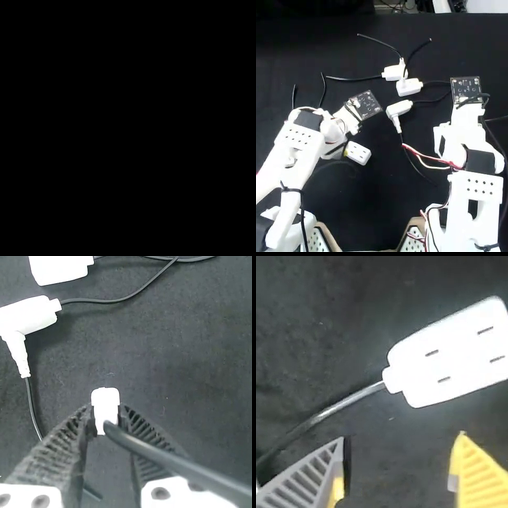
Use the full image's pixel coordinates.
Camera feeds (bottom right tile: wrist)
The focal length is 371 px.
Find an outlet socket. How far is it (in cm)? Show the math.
Position in the image: (457, 356)
Opposite edges: (435, 322), (466, 393)
Apparent size = sqrt((466 - 435)^2 + (393 - 322)^2) = 77 px
Actual size ≈ 3.1 cm
Depth = focal length * actual size / apparent size = 371 * 3.1 / 77 = 14.9 cm
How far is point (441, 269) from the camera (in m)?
0.158
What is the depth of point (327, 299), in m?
0.169
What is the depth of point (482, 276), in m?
0.156
